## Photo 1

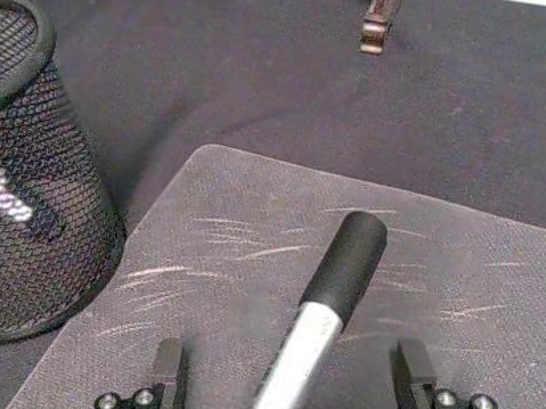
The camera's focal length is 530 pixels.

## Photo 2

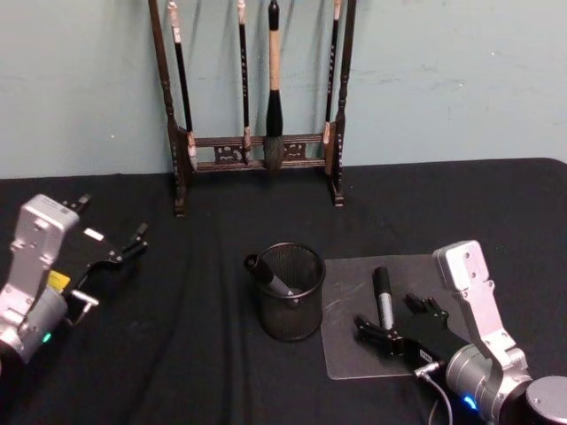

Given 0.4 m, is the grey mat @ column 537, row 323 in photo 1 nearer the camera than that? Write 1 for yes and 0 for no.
1

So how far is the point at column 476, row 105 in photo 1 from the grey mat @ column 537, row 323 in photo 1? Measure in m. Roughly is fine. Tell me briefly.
roughly 0.13 m

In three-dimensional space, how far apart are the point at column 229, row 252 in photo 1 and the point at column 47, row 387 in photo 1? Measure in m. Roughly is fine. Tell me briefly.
Somewhere around 0.08 m.

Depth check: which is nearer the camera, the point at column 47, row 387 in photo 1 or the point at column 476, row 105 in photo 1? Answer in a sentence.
The point at column 47, row 387 in photo 1 is nearer.

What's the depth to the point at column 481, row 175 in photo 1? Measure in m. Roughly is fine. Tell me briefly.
Looks like 0.25 m.

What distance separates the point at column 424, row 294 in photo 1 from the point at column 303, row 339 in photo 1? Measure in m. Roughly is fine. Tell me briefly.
Around 0.06 m, point to point.

